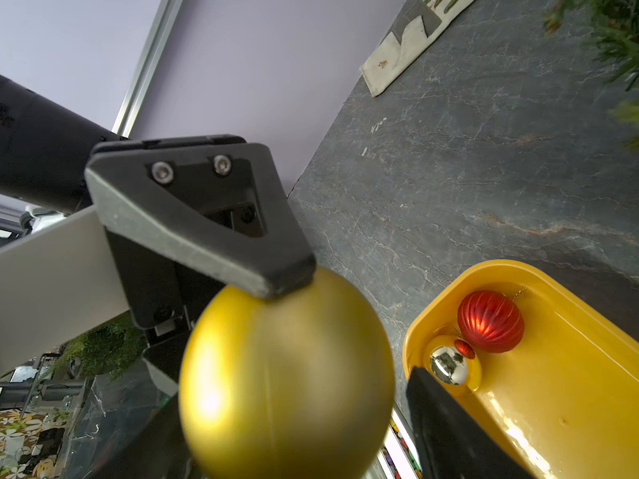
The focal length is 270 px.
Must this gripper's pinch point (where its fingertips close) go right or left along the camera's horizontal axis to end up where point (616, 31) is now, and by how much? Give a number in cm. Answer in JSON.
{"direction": "right", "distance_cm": 14.7}

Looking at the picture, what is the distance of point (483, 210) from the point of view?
1.147ft

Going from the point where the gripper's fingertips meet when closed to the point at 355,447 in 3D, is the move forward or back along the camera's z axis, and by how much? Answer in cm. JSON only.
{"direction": "back", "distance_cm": 3.2}

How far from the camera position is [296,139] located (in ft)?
2.242

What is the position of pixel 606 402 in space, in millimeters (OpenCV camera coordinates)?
(239, 127, 237)

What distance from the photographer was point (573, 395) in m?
0.252

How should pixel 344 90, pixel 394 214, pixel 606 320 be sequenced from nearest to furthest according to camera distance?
pixel 606 320 < pixel 394 214 < pixel 344 90

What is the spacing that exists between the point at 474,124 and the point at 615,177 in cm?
16.8

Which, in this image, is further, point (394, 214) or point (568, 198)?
point (394, 214)

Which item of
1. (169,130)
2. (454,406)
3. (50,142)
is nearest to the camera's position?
(454,406)

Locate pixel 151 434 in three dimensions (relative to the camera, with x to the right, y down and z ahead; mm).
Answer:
(-42, 46, 67)

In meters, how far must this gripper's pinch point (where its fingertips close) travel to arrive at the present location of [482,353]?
0.288

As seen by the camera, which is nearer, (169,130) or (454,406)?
(454,406)

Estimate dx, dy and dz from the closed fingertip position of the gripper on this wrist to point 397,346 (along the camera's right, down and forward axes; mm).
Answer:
(111, 89, 285)

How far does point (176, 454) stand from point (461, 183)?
16.06 inches

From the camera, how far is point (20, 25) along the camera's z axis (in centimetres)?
41.6

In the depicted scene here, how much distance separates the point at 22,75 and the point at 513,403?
849mm

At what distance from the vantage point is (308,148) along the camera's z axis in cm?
70.8

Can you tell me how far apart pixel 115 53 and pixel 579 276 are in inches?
29.73

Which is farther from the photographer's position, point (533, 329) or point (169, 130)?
point (169, 130)

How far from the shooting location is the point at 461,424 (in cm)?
6.7

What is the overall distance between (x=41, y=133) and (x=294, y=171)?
0.622 m

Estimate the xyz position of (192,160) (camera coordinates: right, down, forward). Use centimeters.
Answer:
(-4.4, -2.5, 9.0)

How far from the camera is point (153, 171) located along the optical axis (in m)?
0.082

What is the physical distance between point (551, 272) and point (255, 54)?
61.2cm

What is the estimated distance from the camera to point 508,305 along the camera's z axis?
268mm

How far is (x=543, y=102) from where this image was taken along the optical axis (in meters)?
0.334
